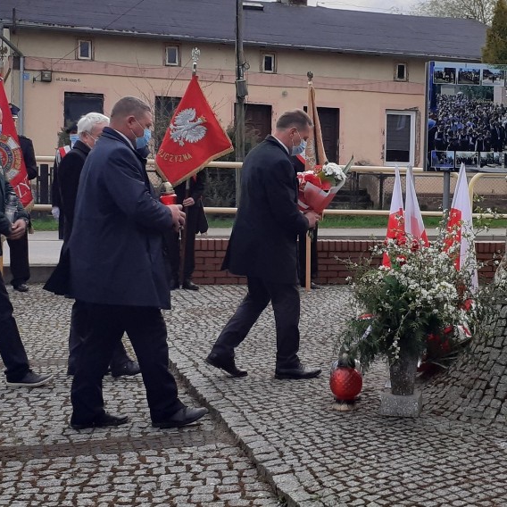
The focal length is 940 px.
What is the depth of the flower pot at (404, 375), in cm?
537.1
